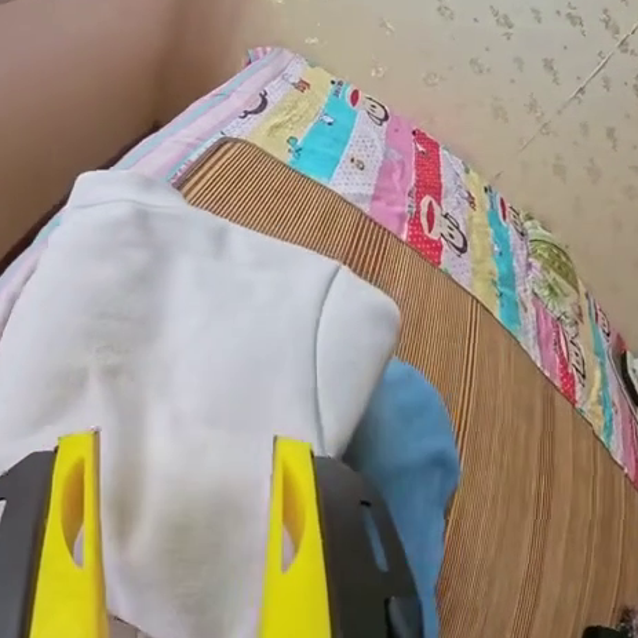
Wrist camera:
What distance separates the surface at (382, 192) from the camera?
A: 41.8 inches
B: 19.0 inches

A

What distance separates the surface at (404, 126) from the camera?
A: 57.0 inches
B: 92.5 inches
C: 35.1 inches

A

What distance separates the surface at (54, 251) from the camera?
A: 8.5 inches
B: 4.0 inches
C: 1.9 inches

A

